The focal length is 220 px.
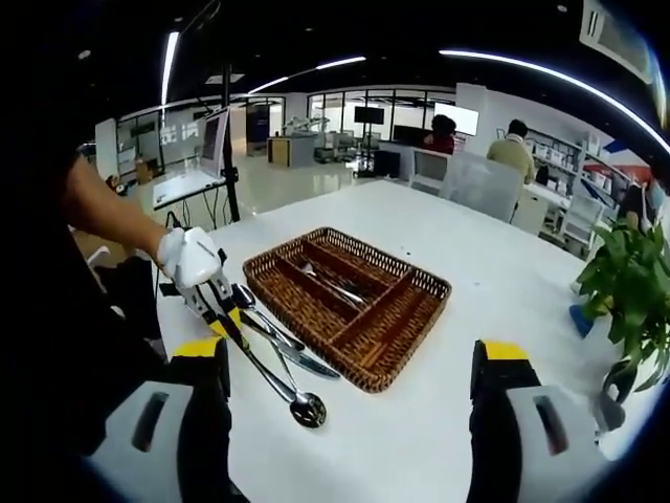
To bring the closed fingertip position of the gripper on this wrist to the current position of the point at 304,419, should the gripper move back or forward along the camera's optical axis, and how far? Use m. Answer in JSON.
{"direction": "forward", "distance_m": 0.074}

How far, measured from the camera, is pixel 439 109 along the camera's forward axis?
7.866 feet

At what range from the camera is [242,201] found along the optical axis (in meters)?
3.098

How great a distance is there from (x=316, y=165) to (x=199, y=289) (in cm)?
558.2

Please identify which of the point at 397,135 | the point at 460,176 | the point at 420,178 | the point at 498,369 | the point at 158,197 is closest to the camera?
the point at 498,369

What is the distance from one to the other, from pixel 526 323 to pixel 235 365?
60.6cm

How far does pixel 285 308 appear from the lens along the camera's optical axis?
0.334 m

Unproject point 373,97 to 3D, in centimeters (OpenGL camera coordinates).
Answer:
(74.0, 399.7, -500.4)

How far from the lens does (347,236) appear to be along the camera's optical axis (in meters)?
0.544

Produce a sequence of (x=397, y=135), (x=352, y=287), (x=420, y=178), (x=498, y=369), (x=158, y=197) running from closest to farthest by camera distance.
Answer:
(x=498, y=369), (x=352, y=287), (x=158, y=197), (x=420, y=178), (x=397, y=135)

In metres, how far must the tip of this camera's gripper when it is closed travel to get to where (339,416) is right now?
0.195

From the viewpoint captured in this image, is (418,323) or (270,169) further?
(270,169)

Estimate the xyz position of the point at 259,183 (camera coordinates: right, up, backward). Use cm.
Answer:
(-168.9, 119.8, -395.6)

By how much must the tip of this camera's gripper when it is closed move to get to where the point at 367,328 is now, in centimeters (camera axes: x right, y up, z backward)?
(2.6, -8.6, -23.0)

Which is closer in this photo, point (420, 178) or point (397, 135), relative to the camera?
point (420, 178)

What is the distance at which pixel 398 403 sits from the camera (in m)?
0.245

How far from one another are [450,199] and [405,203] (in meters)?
0.412

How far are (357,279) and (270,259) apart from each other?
19.8 cm

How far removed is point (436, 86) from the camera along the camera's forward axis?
4164mm

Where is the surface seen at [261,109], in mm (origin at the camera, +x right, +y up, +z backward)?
(-2448, 3929, -5175)

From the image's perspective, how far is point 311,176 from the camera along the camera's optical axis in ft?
14.597

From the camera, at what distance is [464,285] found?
47.9 centimetres

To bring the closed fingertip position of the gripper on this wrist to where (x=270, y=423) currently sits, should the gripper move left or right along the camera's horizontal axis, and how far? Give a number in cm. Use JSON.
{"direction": "left", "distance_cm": 10.7}

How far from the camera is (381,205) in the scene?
0.870 meters

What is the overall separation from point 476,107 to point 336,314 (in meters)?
5.244

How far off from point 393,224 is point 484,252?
0.321 m

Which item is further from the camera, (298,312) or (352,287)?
(352,287)
